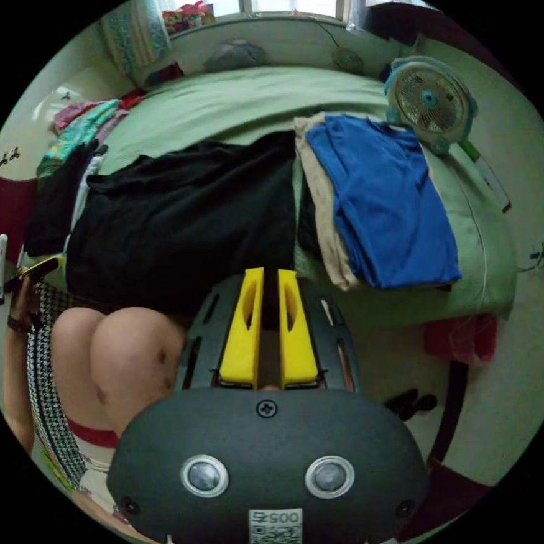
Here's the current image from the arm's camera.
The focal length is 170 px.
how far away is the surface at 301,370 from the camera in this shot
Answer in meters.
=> 0.061 meters
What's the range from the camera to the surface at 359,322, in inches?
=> 9.6 inches
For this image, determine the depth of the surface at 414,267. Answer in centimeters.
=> 17.4 centimeters
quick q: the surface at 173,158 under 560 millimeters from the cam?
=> Yep
